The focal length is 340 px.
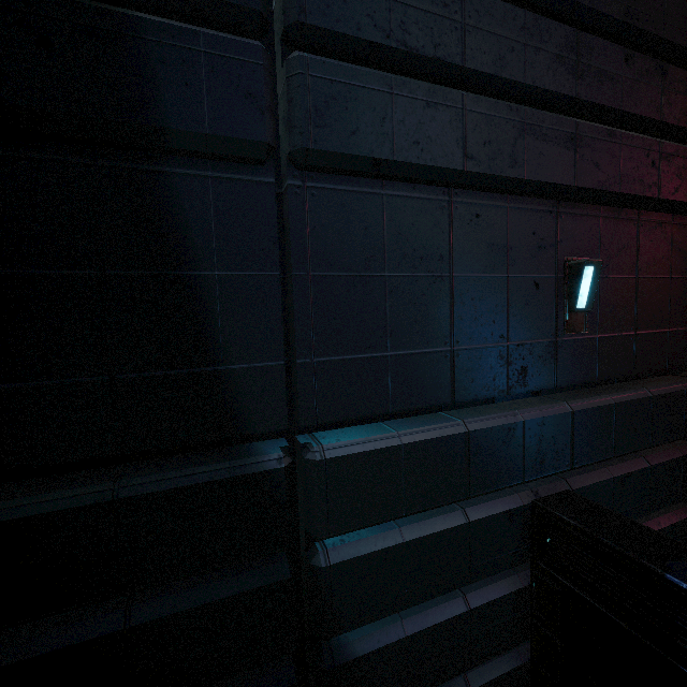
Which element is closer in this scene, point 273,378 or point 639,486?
point 273,378

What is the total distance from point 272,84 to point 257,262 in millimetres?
1345

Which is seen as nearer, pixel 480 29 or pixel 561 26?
pixel 480 29

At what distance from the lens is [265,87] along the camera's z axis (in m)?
2.56

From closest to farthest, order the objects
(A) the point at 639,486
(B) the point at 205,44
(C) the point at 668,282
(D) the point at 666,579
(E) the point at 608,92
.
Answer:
1. (B) the point at 205,44
2. (D) the point at 666,579
3. (E) the point at 608,92
4. (A) the point at 639,486
5. (C) the point at 668,282

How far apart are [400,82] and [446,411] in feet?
10.4

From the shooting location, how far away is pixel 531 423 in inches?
147

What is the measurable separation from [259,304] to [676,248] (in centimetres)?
584

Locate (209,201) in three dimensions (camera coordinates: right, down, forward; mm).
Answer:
(-1030, -1097, 2648)

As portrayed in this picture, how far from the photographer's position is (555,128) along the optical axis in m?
3.60

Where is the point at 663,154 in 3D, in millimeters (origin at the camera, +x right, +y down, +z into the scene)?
(3983, -2355, 4270)

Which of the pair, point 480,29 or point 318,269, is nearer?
point 318,269

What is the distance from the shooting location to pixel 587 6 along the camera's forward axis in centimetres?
367

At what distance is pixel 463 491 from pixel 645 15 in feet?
19.1

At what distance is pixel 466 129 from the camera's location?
10.5 ft

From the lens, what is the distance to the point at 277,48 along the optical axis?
2877mm

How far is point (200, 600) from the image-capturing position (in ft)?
8.57

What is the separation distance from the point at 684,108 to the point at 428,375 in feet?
16.0

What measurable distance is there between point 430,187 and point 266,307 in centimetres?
199

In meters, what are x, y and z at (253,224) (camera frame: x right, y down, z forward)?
(-0.72, -0.96, 2.78)

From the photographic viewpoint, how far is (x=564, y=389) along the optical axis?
4.49 meters

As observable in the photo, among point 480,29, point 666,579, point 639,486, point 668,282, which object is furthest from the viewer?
point 668,282

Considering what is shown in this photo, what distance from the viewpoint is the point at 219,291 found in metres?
2.71
